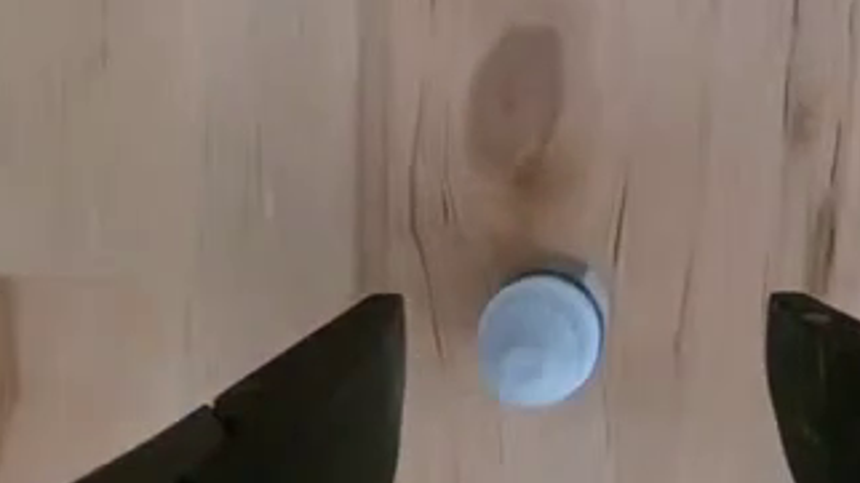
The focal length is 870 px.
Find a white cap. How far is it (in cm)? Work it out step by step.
Location: (543, 318)
Opposite edges: (540, 273), (540, 404)
Apparent size = 404 − 273 = 131 px
Physical size ≈ 1.9 cm
Distance from the camera = focal length × physical size ÷ apparent size = 870 × 1.9 ÷ 131 = 12.6 cm
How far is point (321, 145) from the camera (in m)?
0.163
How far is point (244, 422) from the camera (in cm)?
6.9
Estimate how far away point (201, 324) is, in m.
0.166
